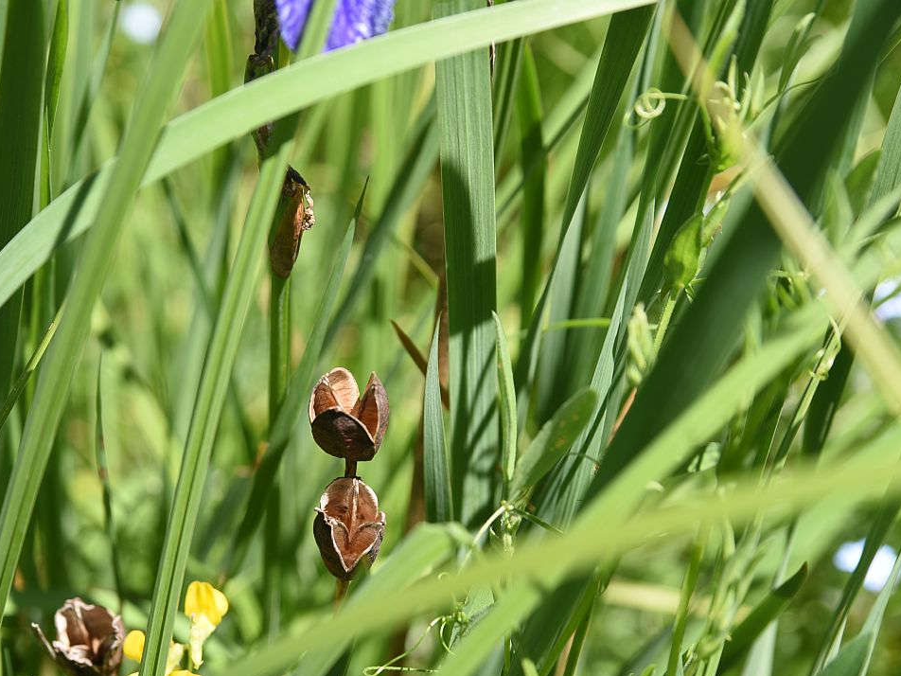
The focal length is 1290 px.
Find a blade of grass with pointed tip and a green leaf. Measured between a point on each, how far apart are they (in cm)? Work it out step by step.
Blade of grass with pointed tip: pixel (293, 401), depth ~ 40.7 cm
Green leaf: pixel (435, 443), depth ~ 37.4 cm
Gap in the image plane ~ 4.4 cm
Depth gap = 40.7 - 37.4 = 3.3 cm
Distance = sqrt(gap in the image plane**2 + depth gap**2) = sqrt(4.4**2 + 3.3**2) = 5.5 cm
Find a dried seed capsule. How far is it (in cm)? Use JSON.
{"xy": [290, 222], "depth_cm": 37.1}
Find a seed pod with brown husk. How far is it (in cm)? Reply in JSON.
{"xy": [348, 526], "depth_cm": 36.5}
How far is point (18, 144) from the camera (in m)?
0.34
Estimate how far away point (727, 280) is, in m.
0.27
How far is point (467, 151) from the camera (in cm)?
36.1
